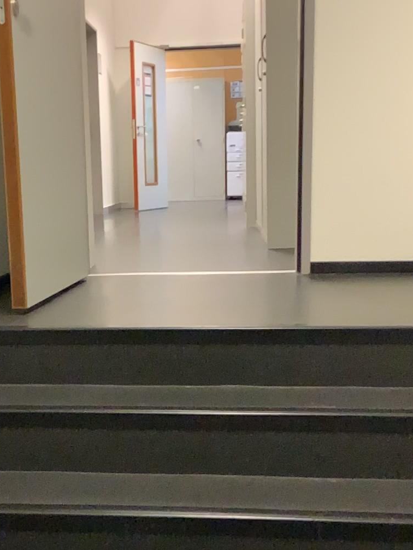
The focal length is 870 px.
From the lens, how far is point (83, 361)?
2.45 meters

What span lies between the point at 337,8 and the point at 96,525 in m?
2.36

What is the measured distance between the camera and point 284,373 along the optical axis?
2.43 meters

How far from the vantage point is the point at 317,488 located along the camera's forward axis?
2.07 metres

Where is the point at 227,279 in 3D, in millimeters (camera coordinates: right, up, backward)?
(80, -17, -3391)

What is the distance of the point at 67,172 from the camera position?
306 centimetres

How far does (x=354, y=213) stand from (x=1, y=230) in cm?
142

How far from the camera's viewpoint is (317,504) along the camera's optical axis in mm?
2009

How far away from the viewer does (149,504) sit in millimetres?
2019

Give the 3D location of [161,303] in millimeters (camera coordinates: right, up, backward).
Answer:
(-155, -99, -2993)

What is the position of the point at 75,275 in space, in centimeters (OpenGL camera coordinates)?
(-47, 0, -311)

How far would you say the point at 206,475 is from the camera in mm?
2151

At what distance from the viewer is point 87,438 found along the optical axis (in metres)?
2.25

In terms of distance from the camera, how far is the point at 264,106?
5090 millimetres
